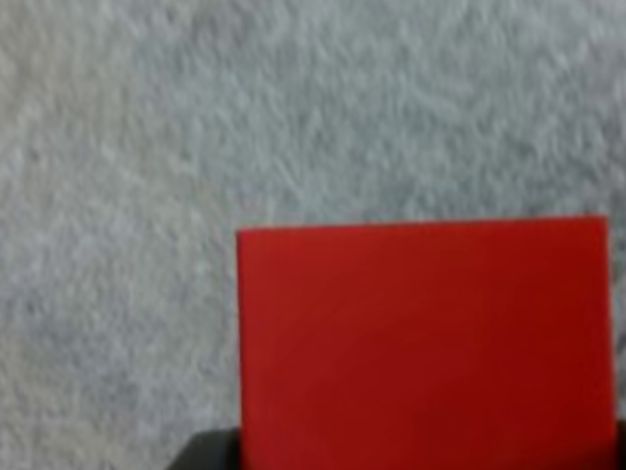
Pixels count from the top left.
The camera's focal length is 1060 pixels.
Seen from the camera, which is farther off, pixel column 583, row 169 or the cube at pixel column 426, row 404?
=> That's pixel column 583, row 169.
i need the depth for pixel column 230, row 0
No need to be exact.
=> I'd estimate 21 centimetres.
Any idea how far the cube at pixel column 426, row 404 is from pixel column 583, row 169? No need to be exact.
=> About 9 centimetres apart.
